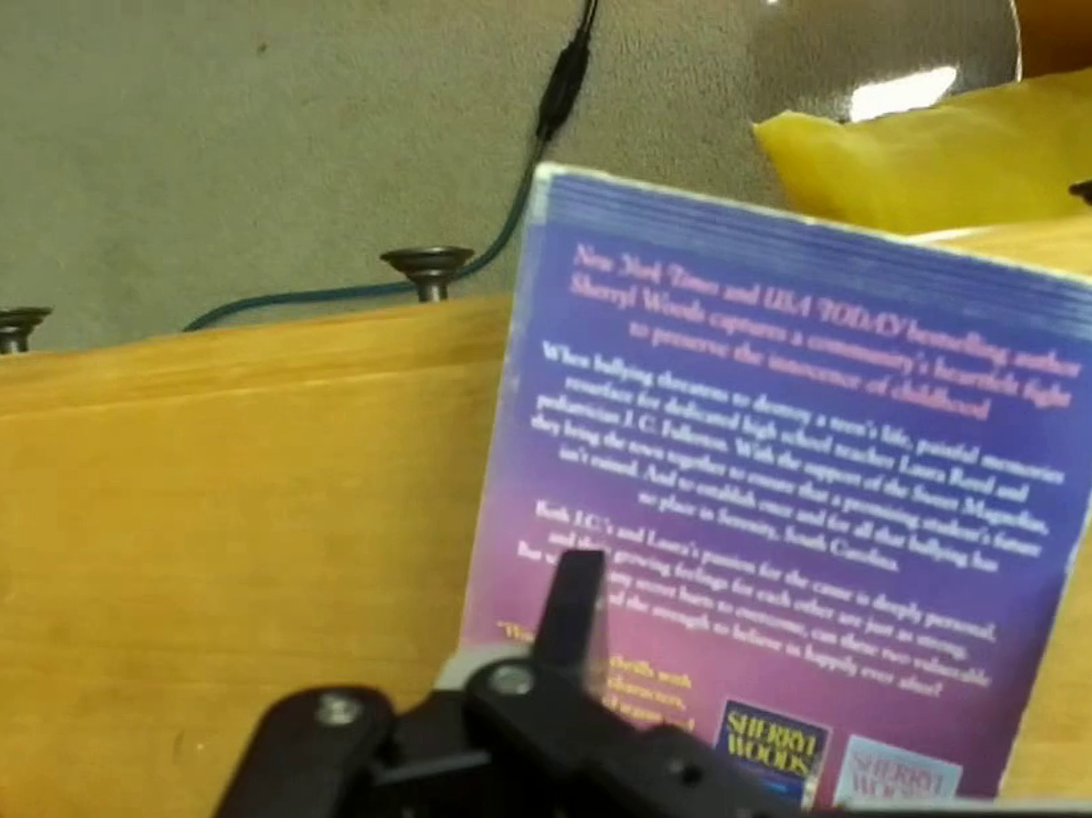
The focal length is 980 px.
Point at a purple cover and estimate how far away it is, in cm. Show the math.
Pixel: (812, 403)
Opposite edges: (493, 442), (1069, 567)
Apparent size = √((1069 − 493)² + (567 − 442)²) = 589 px
True size ≈ 10.2 cm
Depth = focal length × true size / apparent size = 980 × 10.2 / 589 = 17.0 cm
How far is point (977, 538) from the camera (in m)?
0.161
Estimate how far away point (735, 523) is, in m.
0.171
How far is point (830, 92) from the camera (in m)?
0.893
